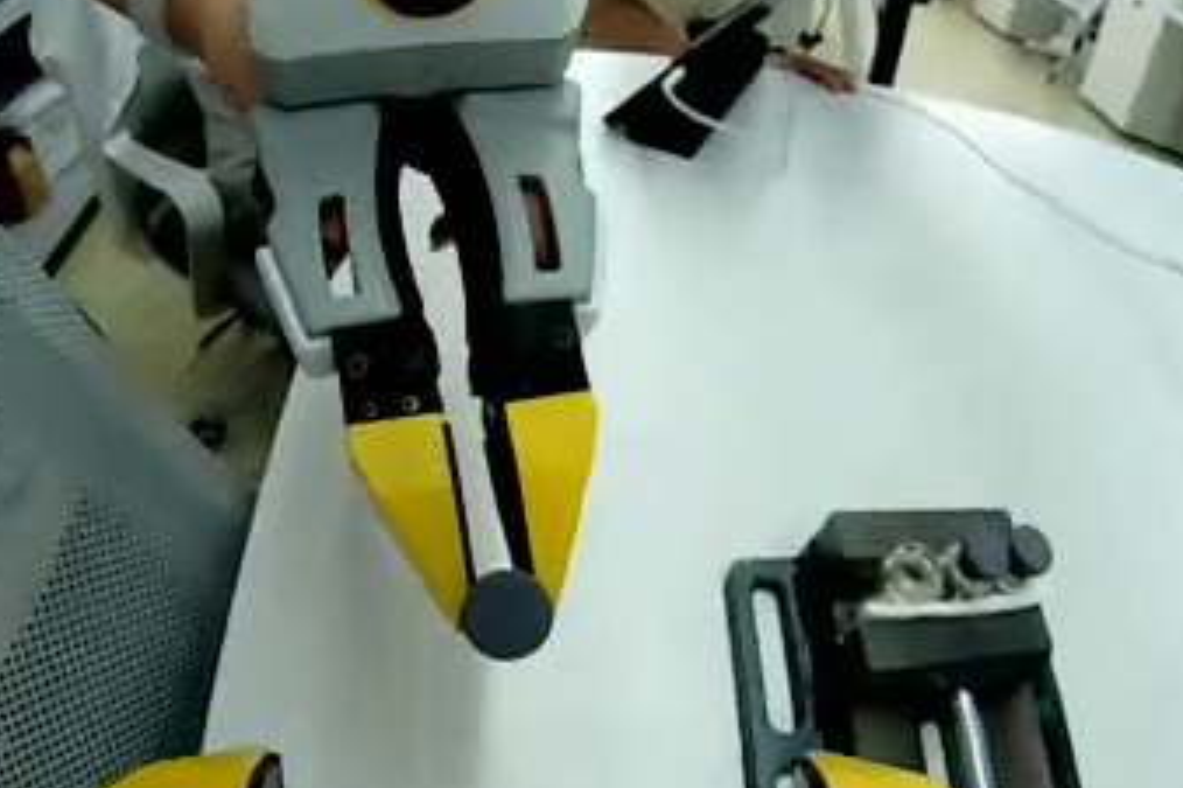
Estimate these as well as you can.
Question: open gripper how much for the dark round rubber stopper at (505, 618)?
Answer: I'd put it at 1.8cm.

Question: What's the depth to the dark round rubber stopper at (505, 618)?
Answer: About 14.7cm from the camera.

